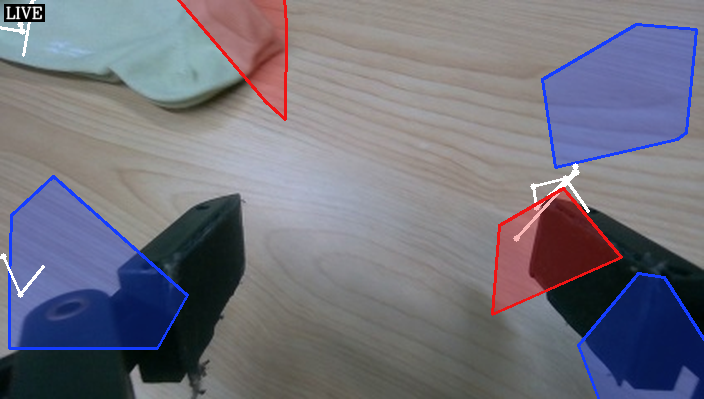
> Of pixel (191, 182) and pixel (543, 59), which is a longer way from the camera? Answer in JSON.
{"answer": "pixel (543, 59)"}
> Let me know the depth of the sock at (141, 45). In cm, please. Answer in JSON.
{"answer_cm": 18.2}
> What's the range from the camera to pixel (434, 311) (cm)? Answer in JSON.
{"answer_cm": 11.4}
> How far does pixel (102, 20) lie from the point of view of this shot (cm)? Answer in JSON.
{"answer_cm": 21.2}
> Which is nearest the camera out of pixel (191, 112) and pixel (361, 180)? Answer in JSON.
{"answer": "pixel (361, 180)"}
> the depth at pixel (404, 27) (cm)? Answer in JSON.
{"answer_cm": 19.4}
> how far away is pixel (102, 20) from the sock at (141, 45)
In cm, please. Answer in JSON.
{"answer_cm": 5.8}
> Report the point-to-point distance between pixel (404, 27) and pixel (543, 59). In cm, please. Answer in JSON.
{"answer_cm": 7.2}
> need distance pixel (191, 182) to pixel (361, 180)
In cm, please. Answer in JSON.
{"answer_cm": 7.0}
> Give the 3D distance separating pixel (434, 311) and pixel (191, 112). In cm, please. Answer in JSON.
{"answer_cm": 13.9}
